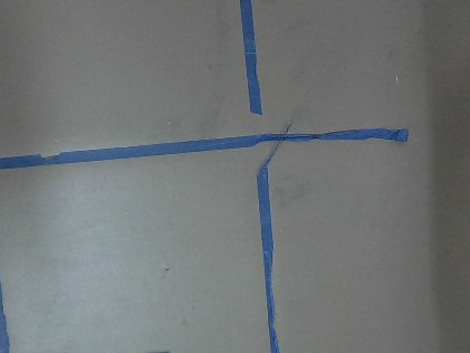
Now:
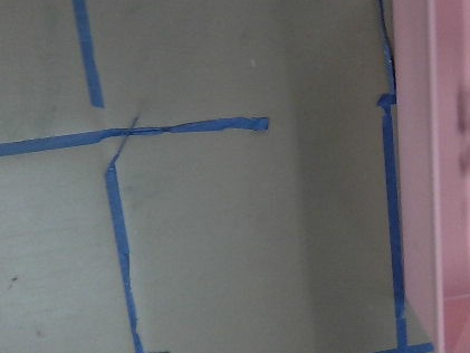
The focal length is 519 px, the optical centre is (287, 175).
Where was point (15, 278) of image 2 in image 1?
[167, 269]
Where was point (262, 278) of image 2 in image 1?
[393, 281]
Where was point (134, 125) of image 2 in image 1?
[287, 131]
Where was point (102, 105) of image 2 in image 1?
[260, 112]
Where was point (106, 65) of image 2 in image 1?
[267, 76]
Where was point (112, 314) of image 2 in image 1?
[251, 308]
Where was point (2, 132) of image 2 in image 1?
[170, 133]
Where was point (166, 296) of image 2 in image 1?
[303, 293]
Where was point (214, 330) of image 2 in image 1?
[344, 329]
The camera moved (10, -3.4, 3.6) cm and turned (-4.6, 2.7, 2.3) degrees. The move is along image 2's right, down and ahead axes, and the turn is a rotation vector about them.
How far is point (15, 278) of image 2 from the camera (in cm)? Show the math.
Same point in image 1: (167, 269)
Lens distortion: small
With the camera's turn undone = (167, 269) rotated by (4.6, -2.7, -2.3) degrees = (146, 233)
Shift in x = 146 − 15 = 131 px
Pixels from centre = 146 − 287 = -141 px
Depth = (focal length × move right − pixels from centre × move ahead) ÷ shift = (519 × 10 − (-141) × 3.6) ÷ 131 = (5190 − (-507.6)) ÷ 131 = 5697.6 ÷ 131 = 43.5 cm
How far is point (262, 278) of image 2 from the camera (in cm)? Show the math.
Same point in image 1: (393, 281)
Lens distortion: small
With the camera's turn undone = (393, 281) rotated by (4.6, -2.7, -2.3) degrees = (370, 234)
Shift in x = 370 − 262 = 108 px
Pixels from centre = 370 − 287 = 83 px
Depth = (focal length × move right − pixels from centre × move ahead) ÷ shift = (519 × 10 − 83 × 3.6) ÷ 108 = (5190 − 298.8) ÷ 108 = 4891.2 ÷ 108 = 45.3 cm
